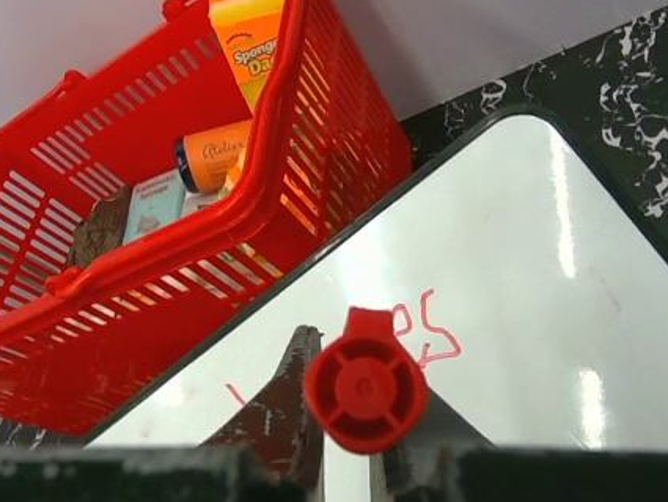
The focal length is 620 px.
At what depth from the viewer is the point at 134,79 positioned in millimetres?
619

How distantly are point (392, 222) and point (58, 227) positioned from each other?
0.547 metres

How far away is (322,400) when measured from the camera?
0.263 feet

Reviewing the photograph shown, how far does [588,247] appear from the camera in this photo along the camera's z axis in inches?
9.41

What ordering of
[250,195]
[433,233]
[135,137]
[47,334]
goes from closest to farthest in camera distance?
[433,233] → [250,195] → [47,334] → [135,137]

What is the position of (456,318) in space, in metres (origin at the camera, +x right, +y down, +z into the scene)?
(0.052, 0.029, 0.258)

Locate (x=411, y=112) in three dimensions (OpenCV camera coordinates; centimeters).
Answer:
(8.5, -15.1, 67.4)

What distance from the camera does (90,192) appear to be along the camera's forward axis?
737 mm

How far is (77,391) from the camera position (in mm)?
525

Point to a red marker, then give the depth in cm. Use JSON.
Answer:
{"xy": [367, 391], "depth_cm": 8.1}

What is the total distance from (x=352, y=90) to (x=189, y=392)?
0.294 meters

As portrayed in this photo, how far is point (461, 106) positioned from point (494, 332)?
436mm

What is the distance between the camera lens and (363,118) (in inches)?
20.16

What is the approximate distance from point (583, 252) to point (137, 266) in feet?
0.770

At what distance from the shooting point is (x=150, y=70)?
0.608 meters

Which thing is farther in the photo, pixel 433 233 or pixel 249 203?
pixel 249 203

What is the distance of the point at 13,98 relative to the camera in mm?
704

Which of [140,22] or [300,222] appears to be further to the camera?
[140,22]
